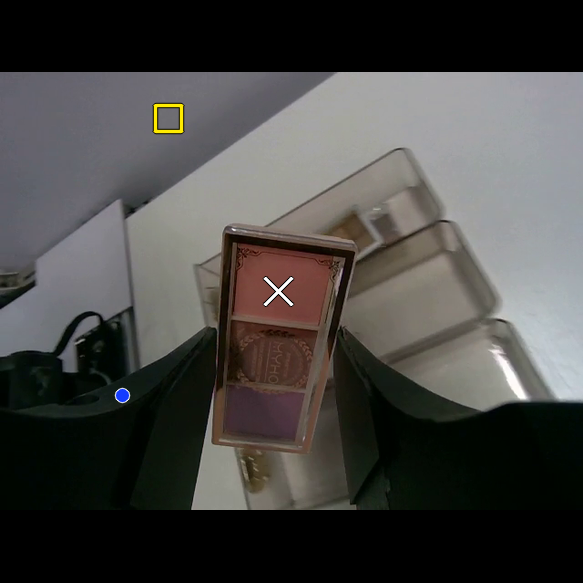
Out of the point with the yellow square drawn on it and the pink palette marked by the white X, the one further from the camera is the point with the yellow square drawn on it.
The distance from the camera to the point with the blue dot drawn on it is eight centimetres.
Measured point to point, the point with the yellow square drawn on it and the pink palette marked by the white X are forty-four centimetres apart.
